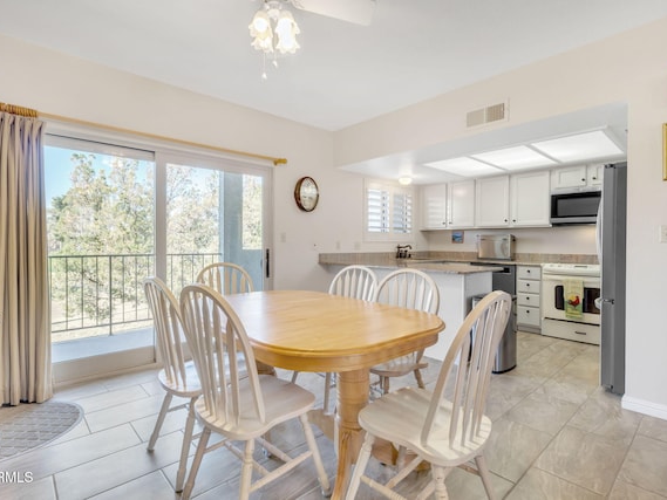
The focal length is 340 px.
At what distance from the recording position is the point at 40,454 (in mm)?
1715

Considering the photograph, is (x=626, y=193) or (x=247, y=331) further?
(x=626, y=193)

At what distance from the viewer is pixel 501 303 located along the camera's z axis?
1207mm

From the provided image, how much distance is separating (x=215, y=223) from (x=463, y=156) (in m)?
2.65

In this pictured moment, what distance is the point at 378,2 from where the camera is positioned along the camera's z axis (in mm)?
1962

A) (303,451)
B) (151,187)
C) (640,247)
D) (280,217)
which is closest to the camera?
(303,451)

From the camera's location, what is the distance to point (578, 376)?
2902 mm

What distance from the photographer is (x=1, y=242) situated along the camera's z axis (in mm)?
2182

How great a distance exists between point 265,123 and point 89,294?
7.62 ft

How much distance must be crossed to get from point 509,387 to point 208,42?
335 centimetres

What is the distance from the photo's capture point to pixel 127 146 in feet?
9.20

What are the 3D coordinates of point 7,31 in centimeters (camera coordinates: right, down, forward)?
(-218, -146, 221)

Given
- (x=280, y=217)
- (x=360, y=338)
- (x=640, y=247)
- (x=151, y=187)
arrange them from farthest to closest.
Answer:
1. (x=280, y=217)
2. (x=151, y=187)
3. (x=640, y=247)
4. (x=360, y=338)

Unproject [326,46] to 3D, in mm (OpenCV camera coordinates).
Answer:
(-52, -1424, 2375)

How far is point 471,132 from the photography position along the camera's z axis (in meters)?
2.97

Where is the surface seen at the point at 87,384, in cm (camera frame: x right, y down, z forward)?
(-192, 105, 259)

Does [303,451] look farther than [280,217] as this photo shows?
No

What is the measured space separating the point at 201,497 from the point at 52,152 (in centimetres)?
261

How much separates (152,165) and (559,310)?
4.58m

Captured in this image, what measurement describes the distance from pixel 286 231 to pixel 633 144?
2.96m

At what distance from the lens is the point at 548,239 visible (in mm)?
4676

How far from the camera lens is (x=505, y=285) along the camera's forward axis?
167 inches

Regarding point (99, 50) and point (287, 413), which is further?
point (99, 50)
